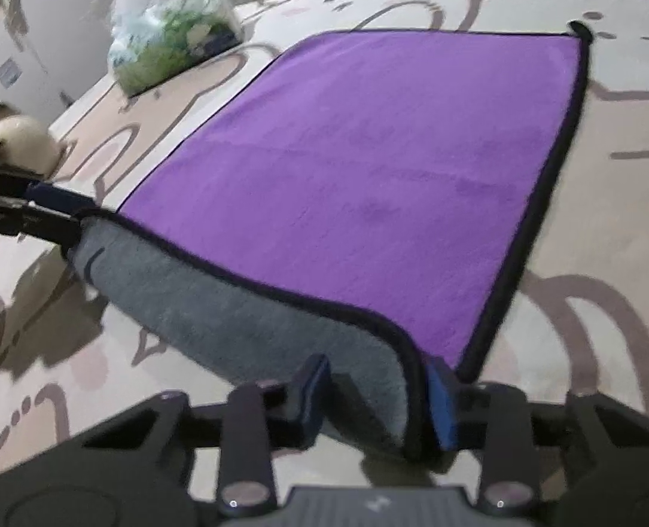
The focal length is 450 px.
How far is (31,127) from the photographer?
1.522ft

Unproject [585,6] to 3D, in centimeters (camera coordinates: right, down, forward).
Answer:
(24.5, -25.3, 32.4)

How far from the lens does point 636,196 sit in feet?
0.60

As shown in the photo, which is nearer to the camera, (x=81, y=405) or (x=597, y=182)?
(x=597, y=182)

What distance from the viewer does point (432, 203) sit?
0.735 feet

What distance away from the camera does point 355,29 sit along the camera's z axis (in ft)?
1.39

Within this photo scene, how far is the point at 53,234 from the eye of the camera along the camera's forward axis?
0.880 feet

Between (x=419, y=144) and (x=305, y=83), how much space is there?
5.88 inches

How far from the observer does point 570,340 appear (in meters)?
0.16

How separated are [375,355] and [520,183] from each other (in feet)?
0.40

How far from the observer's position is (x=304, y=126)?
313 mm

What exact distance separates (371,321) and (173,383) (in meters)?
0.11

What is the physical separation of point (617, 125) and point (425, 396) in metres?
0.20

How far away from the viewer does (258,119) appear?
13.57 inches

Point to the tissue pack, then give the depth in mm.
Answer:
[171,37], 487 mm

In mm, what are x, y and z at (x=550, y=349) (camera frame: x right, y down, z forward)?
(89, 34, 157)

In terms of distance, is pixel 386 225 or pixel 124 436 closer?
pixel 124 436

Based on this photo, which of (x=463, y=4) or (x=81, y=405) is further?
(x=463, y=4)
